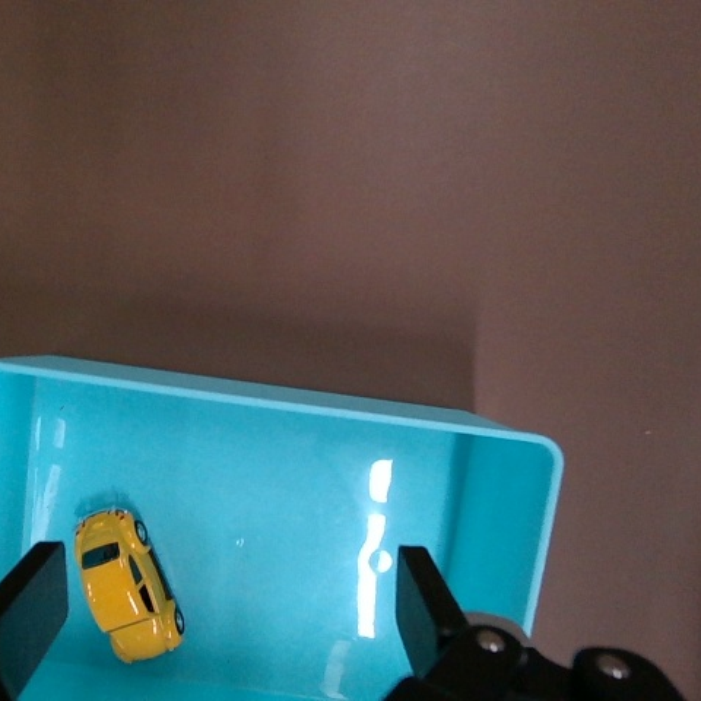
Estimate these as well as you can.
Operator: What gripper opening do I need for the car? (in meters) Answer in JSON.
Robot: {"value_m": 0.051}
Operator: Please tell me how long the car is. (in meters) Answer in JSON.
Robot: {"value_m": 0.105}
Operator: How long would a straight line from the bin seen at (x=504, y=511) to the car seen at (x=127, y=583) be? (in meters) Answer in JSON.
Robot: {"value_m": 0.236}
